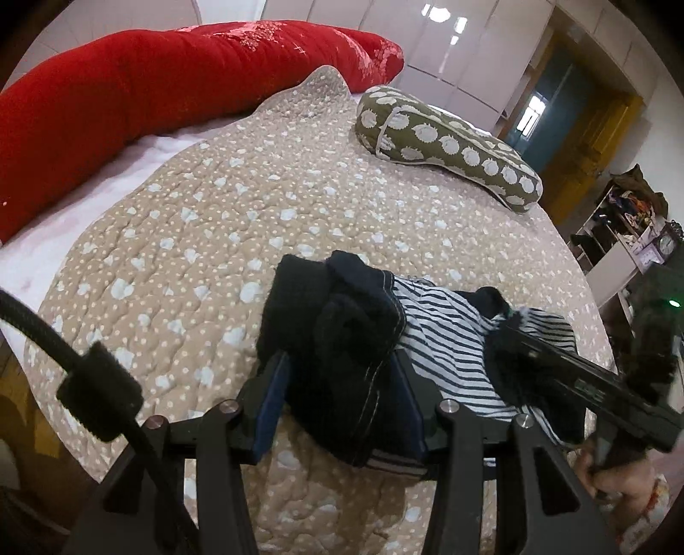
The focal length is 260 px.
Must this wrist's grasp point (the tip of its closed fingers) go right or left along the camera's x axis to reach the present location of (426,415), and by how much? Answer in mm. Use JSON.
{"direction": "right", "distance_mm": 28}

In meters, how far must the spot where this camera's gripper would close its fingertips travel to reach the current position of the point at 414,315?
0.06

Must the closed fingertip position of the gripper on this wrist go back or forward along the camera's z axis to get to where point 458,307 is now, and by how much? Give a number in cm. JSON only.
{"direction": "forward", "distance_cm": 5.3}

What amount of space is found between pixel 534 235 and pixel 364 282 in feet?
1.57

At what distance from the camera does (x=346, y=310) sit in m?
0.13

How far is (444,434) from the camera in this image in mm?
67

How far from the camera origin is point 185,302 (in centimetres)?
14.8

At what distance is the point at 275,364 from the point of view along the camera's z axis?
0.337ft

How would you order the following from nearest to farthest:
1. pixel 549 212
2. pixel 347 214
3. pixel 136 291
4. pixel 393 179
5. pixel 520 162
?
1. pixel 136 291
2. pixel 347 214
3. pixel 393 179
4. pixel 520 162
5. pixel 549 212

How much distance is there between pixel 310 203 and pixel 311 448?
213mm

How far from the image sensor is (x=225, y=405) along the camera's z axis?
7.5cm

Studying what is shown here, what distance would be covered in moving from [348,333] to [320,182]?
21.2 centimetres

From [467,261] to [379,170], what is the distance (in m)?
0.19

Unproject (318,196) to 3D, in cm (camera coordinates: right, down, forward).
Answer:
(-2.3, -9.4, 26.1)

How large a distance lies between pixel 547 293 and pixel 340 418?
36.7cm

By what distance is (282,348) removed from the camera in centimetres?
11.8

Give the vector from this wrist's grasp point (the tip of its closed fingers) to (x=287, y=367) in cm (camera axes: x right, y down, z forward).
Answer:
(-2.3, 0.1, -1.9)

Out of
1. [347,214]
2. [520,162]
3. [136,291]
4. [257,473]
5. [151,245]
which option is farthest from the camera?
[520,162]

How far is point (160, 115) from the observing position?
233 millimetres

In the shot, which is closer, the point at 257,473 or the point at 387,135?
the point at 257,473

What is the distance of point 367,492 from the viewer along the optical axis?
0.384 feet

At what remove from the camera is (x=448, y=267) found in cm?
24.8

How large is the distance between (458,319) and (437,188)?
264 millimetres

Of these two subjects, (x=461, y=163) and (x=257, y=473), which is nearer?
(x=257, y=473)

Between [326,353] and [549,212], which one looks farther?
[549,212]

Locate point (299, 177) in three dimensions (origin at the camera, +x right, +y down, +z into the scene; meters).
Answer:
(-0.045, -0.122, 0.273)

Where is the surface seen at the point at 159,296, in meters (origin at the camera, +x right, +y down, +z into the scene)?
(-0.117, 0.006, 0.141)
